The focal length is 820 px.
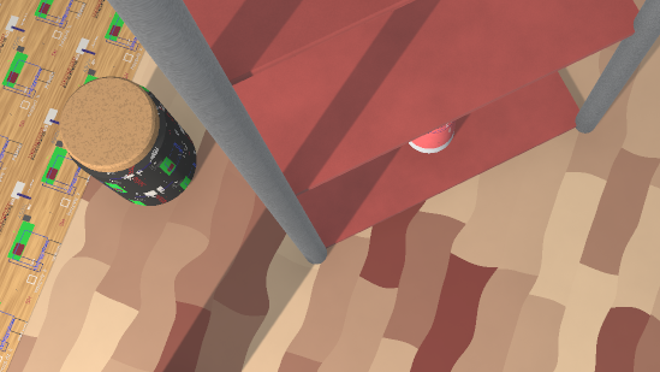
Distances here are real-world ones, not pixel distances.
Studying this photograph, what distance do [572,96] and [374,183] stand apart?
21.6 cm

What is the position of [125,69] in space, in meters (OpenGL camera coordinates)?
(-0.391, 0.223, -1.613)

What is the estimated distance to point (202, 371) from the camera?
2.534 ft

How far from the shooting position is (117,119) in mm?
701

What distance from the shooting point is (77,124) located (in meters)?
0.70

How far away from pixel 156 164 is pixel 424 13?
27.3 cm

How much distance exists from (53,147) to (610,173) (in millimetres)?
1131

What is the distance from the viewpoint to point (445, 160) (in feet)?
2.60

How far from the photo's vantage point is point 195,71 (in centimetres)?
32.7

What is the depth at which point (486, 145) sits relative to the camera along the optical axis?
0.79 m

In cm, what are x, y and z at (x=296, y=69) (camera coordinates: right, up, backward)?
(-2.4, 8.5, -60.1)

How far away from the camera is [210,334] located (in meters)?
0.78

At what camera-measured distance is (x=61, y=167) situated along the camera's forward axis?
157.5 cm

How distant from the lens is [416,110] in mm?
585

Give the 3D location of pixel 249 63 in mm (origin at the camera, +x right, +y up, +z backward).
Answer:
(-36, 55, -373)
